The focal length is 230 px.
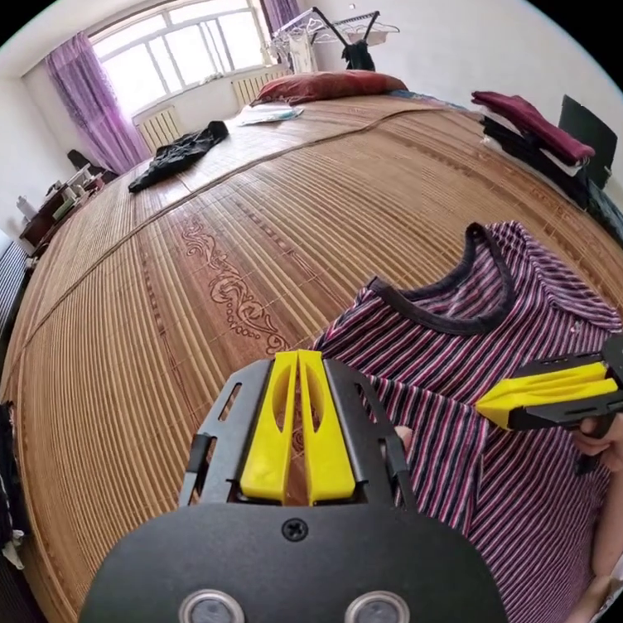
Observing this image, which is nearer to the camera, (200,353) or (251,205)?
(200,353)

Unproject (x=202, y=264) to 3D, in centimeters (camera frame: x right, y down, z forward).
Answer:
(-17.6, -8.1, 35.5)

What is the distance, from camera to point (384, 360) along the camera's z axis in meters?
0.228

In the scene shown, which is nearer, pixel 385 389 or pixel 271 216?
pixel 385 389

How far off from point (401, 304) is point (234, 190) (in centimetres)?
44.1

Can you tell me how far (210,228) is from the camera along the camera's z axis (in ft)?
1.340

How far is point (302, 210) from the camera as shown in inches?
15.43

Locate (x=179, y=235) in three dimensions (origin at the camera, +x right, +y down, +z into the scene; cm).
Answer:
(-26.2, -16.2, 41.8)

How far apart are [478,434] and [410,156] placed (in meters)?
0.604

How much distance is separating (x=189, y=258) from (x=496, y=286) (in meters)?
0.476

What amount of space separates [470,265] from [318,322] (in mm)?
230

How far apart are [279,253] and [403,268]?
0.175 metres

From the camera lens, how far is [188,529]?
34mm

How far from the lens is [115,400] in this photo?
244 millimetres

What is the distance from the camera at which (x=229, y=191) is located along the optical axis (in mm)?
480

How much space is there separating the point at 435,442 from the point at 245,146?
90.8cm

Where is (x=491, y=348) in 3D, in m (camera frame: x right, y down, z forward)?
(0.209, 0.033, 0.221)

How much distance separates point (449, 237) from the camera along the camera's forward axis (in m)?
0.326

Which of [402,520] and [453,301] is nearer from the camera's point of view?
[402,520]

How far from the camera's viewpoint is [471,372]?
0.688 feet

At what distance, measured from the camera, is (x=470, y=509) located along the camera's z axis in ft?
0.436

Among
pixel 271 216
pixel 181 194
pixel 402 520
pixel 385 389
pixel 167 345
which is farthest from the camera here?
pixel 181 194

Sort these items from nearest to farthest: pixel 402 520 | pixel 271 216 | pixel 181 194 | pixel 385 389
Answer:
pixel 402 520, pixel 385 389, pixel 271 216, pixel 181 194
